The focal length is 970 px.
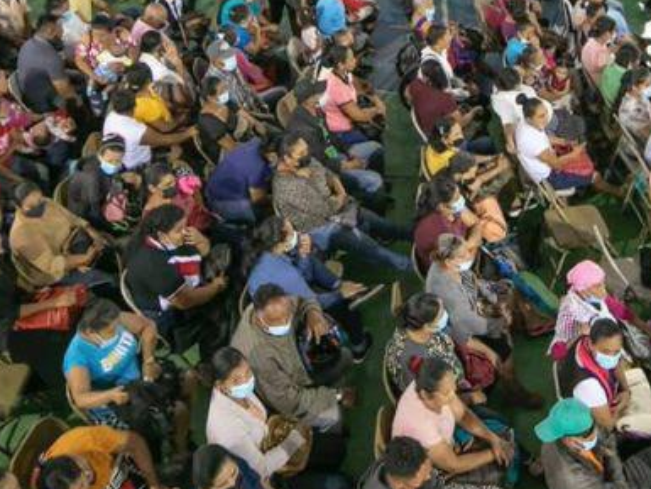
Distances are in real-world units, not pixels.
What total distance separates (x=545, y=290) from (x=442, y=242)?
1721 millimetres

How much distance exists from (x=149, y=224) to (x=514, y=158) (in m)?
2.43

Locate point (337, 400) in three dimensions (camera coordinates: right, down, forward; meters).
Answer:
(0.07, 0.69, 4.52)

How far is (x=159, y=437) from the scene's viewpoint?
474 cm

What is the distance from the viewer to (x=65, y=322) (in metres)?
4.97

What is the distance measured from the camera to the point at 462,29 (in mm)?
7960

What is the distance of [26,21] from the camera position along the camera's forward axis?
8.28 metres

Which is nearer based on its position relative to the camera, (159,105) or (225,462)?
(225,462)

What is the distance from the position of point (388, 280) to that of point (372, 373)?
0.75 m

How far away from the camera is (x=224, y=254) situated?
5.32 metres

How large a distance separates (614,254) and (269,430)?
117 inches

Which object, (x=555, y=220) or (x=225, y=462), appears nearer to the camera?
(x=225, y=462)

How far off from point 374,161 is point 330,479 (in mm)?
2648

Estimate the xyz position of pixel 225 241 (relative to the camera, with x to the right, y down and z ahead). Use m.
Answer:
(-0.55, -0.04, 5.69)

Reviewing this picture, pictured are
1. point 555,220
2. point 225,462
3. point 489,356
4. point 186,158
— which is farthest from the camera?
point 186,158

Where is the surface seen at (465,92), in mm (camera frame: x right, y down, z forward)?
(1011, -1090, 6748)

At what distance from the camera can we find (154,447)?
4.78 metres

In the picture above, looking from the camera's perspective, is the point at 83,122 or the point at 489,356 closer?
the point at 489,356

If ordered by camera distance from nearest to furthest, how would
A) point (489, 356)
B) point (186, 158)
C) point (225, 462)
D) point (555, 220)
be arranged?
point (225, 462), point (489, 356), point (555, 220), point (186, 158)

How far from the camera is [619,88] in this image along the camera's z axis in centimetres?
644

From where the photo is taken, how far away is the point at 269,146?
6.03 meters

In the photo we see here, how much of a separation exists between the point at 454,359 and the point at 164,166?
2.16 m

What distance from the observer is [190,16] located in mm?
9487
